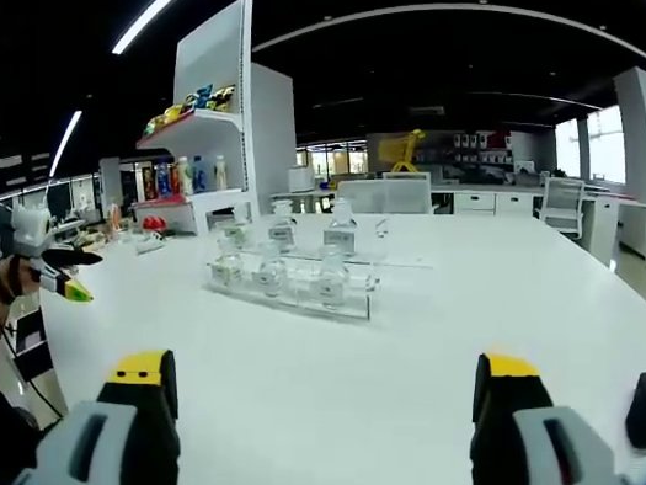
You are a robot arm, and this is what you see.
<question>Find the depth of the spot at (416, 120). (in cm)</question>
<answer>About 467.0 centimeters.</answer>
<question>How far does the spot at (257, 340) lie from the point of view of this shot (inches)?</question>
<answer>Approximately 12.6 inches.</answer>
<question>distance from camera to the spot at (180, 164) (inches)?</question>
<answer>Somewhere near 39.1 inches.</answer>
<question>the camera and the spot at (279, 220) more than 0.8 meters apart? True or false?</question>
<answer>False.</answer>
